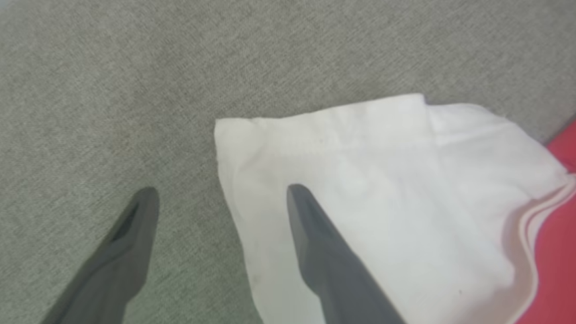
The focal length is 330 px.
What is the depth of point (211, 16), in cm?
15.5
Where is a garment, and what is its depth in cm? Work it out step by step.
Position in the image: (426, 177)
Edges: (248, 274), (575, 188)
Apparent size = √((575 - 248)² + (274 - 188)²) = 338 px
Physical size ≈ 15.0 cm
Distance = focal length × physical size / apparent size = 330 × 15.0 / 338 = 14.6 cm
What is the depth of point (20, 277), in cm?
14.2
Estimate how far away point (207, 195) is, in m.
0.144
